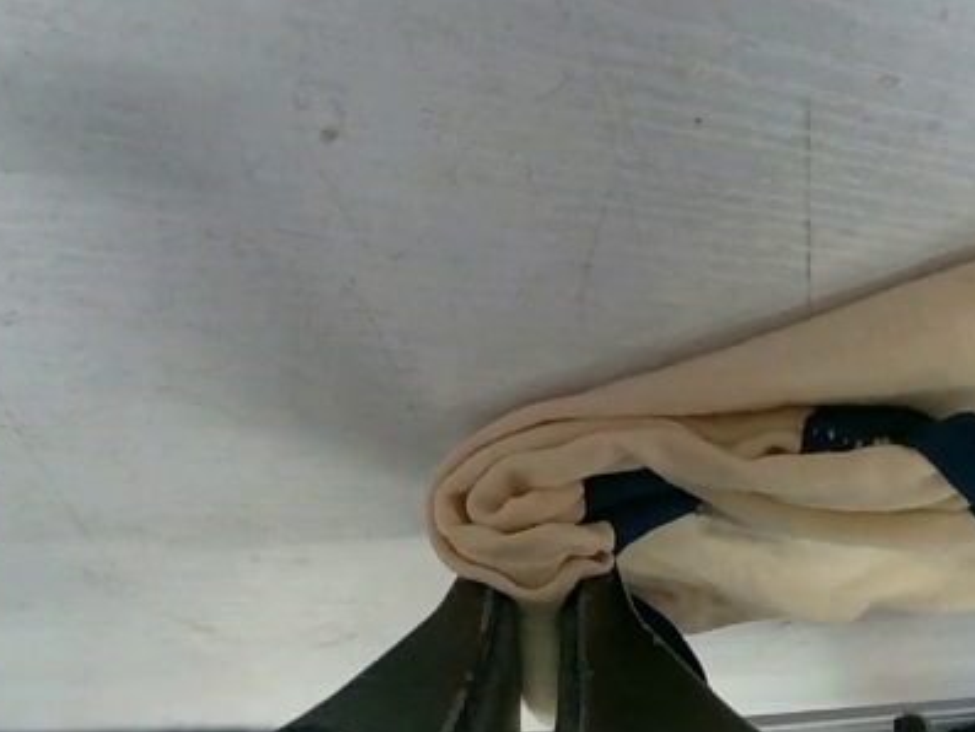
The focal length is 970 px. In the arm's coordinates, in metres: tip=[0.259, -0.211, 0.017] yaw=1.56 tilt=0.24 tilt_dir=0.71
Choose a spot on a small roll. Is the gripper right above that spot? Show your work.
Small roll: at (521, 512)
Where the gripper would land: (551, 505)
Offset right in the image ≈ -0.004 m
Offset up in the image ≈ 0.022 m
Image right, in the arm's axes = (cos(yaw), sin(yaw)) = (cos(1.56), sin(1.56)) = (0.011, 1.000)
Image up, in the arm's axes = (-sin(yaw), cos(yaw)) = (-1.000, 0.011)
Move = offset right × image right + offset up × image up = -0.004 × (0.011, 1.000) + 0.022 × (-1.000, 0.011) = (-0.022, -0.004) m
Target = tip + move = (0.259, -0.211) + (-0.022, -0.004) = (0.237, -0.215) m
Distance to move = √((-0.022)² + (-0.004)²) = 0.022 m
Lined up (within 0.02 m)? 0.022 ≥ 0.02, so no
